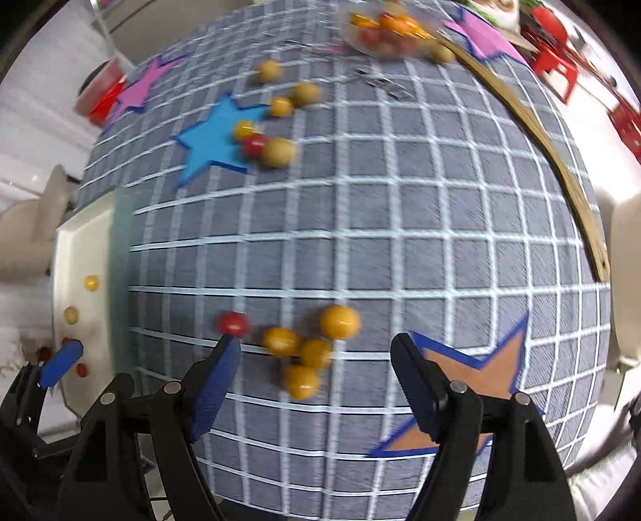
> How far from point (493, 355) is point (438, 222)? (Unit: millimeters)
111
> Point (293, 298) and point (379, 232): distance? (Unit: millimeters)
78
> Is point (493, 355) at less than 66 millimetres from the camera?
no
